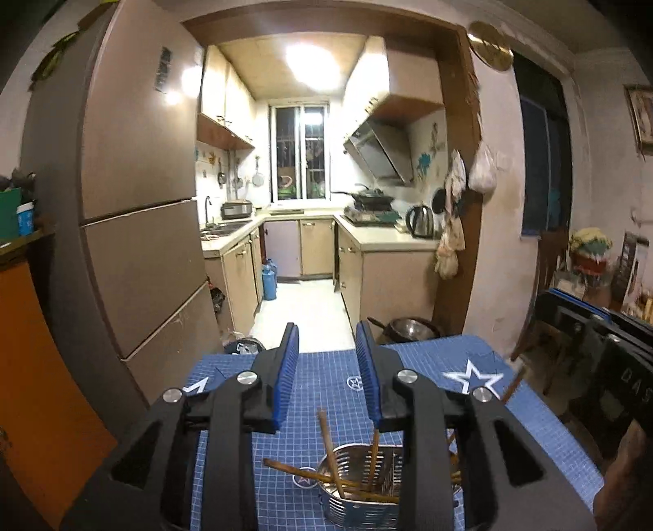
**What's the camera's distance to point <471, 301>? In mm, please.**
Roughly 1246 mm.

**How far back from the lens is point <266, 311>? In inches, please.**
Depth: 90.5 in.

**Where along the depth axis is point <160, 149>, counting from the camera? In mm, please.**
577 mm or so.

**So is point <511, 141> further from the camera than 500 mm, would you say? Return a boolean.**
true

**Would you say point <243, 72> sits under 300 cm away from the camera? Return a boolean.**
true

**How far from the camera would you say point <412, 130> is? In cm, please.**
It's roughly 173.0 cm from the lens.

